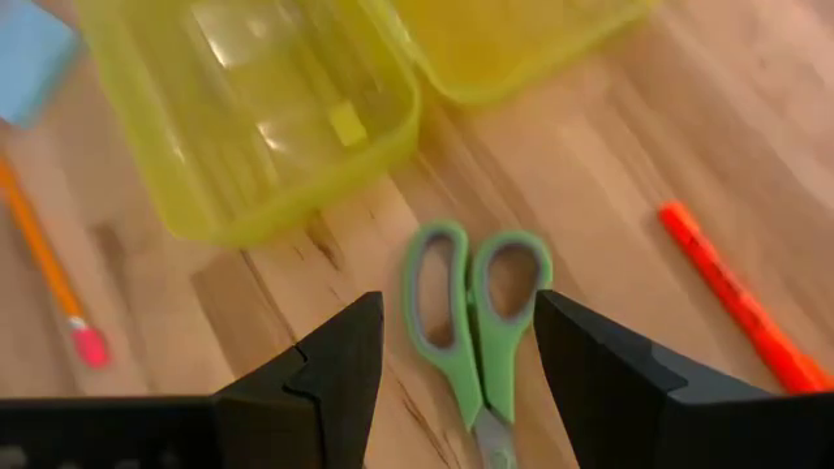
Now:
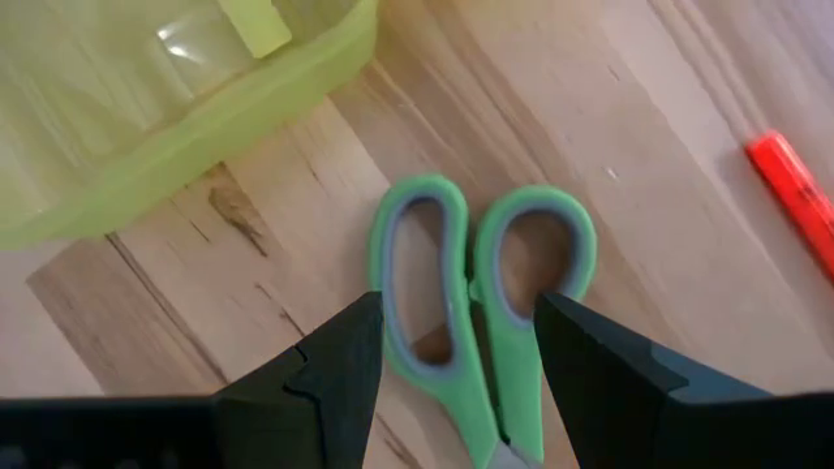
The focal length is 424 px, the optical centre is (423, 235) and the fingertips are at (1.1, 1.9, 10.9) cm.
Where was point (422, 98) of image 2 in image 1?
[445, 175]
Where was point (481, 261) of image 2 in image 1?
[475, 276]
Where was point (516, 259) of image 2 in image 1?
[502, 281]
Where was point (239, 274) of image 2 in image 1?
[319, 281]
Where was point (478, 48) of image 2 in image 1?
[482, 145]
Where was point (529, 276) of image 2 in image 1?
[511, 293]
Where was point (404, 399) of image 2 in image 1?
[419, 370]
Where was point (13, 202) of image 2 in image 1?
[200, 224]
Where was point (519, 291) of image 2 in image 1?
[503, 301]
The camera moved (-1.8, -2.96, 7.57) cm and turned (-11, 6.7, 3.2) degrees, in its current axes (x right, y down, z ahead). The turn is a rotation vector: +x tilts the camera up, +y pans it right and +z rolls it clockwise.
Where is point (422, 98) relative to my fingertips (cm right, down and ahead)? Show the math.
Match in image 1: (445, 175)
Lens distortion: small
Without the rotation = (445, 175) rotated by (11, -6.7, -3.2) degrees = (389, 89)
Disparity in x = 389 - 422 = -33 px
Pixels from centre = 389 - 423 = -34 px
Depth = (focal length · move right - pixels from centre · move ahead) / disparity = (424 · (-1.8) - (-34) · 7.57) / (-33) = (-763.2 - (-257.38)) / (-33) = -505.82 / (-33) = 15.3 cm
Right of the camera = (x - centre x) · depth / focal length = (422 - 423) · 15.3 / 424 = 0.0 cm
Down from the camera = (y - centre y) · depth / focal length = (98 - 235) · 15.3 / 424 = -4.9 cm
Offset = (right, down, depth) - fingertips = (0.0, -4.9, 15.3) - (1.1, 1.9, 10.9) = (-1.1, -6.8, 4.4) cm
Between the fingers? no
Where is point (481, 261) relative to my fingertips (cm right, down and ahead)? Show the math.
Match in image 1: (475, 276)
Lens distortion: small
Without the rotation = (475, 276) rotated by (11, -6.7, -3.2) degrees = (425, 193)
Disparity in y = 193 - 261 = -68 px
Pixels from centre = 193 - 235 = -42 px
Depth = (focal length · move down - pixels from centre · move ahead) / disparity = (424 · (-2.96) - (-42) · 7.57) / (-68) = (-1255.04 - (-317.94)) / (-68) = -937.1 / (-68) = 13.8 cm
Right of the camera = (x - centre x) · depth / focal length = (481 - 423) · 13.8 / 424 = 1.9 cm
Down from the camera = (y - centre y) · depth / focal length = (261 - 235) · 13.8 / 424 = 0.8 cm
Offset = (right, down, depth) - fingertips = (1.9, 0.8, 13.8) - (1.1, 1.9, 10.9) = (0.8, -1.1, 2.9) cm
Between the fingers? no
